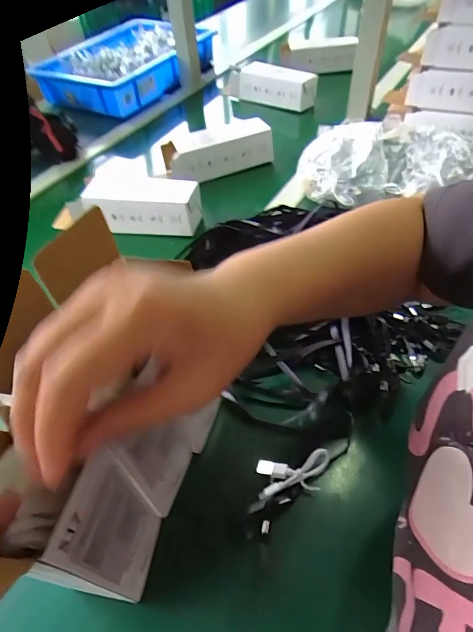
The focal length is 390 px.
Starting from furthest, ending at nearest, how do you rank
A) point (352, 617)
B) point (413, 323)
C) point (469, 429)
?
point (413, 323), point (352, 617), point (469, 429)

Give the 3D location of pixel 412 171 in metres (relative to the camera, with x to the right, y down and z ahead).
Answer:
(0.272, -0.223, 0.604)

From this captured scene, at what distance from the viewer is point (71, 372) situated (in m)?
0.141

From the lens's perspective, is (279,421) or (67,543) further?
(279,421)

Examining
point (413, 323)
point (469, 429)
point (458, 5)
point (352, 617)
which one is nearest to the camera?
point (469, 429)

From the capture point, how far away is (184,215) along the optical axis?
58.4 centimetres

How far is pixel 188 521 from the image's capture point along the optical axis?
0.359 meters

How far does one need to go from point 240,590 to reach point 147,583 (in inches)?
3.23

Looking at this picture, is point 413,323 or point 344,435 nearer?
point 344,435

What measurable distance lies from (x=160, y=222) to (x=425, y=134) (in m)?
0.439

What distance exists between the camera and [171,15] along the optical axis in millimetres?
961

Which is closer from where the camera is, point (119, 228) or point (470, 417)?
point (470, 417)

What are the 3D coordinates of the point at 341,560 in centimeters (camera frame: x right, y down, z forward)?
(9.5, 22.2, 35.7)

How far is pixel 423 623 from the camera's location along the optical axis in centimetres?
17.4

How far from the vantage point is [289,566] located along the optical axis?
35.7 centimetres

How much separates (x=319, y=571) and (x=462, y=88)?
28.99 inches

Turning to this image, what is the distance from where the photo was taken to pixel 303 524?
14.38 inches

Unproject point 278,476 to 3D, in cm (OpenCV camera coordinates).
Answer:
(3.9, 14.9, 36.3)

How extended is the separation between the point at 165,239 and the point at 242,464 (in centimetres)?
38.0

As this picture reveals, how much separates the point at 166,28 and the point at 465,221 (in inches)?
44.66

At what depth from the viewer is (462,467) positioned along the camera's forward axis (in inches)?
7.26

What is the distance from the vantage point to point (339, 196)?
610 millimetres

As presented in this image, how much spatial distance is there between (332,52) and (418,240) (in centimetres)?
93.4
